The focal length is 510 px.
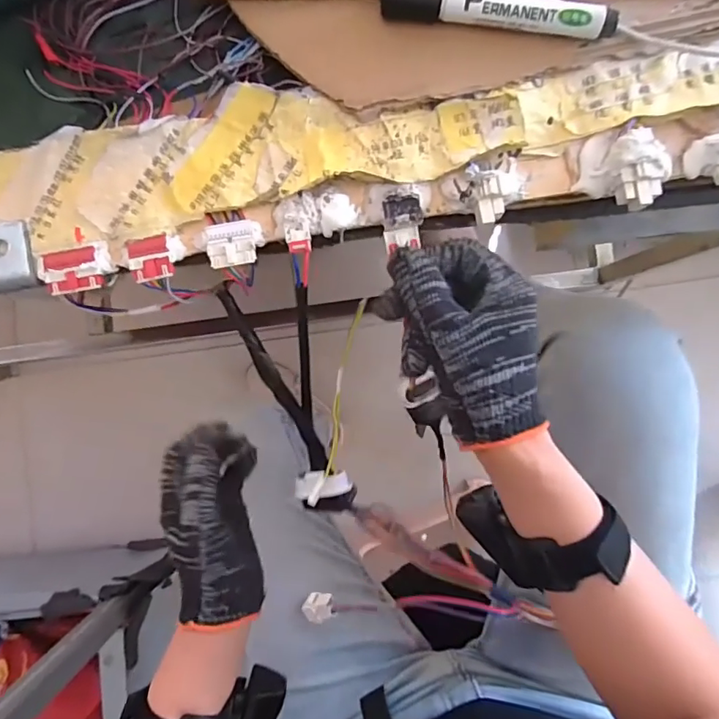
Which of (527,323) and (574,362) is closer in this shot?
(527,323)

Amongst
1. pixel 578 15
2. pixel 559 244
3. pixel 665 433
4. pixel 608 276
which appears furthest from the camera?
pixel 608 276

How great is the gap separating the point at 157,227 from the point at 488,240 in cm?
92.0

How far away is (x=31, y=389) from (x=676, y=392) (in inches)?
43.77

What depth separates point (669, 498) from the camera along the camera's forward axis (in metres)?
0.394

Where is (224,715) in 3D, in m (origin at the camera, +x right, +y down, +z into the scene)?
(-0.097, 0.254, 0.374)

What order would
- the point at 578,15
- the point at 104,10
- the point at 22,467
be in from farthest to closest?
the point at 22,467, the point at 104,10, the point at 578,15

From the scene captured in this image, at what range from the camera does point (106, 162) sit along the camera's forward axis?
28.8 cm

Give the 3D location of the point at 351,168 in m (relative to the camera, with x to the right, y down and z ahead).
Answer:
(-0.005, -0.112, 0.293)

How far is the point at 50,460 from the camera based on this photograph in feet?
3.378

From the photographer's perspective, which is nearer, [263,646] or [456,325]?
[456,325]

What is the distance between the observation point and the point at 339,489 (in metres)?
0.376

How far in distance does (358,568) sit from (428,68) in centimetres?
47.9

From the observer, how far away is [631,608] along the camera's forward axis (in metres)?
0.294

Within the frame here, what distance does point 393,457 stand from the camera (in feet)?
3.562

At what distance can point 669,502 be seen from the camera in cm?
39.5

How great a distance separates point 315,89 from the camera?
0.291m

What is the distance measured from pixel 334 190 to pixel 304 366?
0.391 feet

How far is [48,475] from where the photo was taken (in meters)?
1.030

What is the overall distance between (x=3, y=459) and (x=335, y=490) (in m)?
0.975

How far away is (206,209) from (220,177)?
2.0 cm

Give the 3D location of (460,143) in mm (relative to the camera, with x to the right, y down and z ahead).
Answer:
(58, -126, 293)
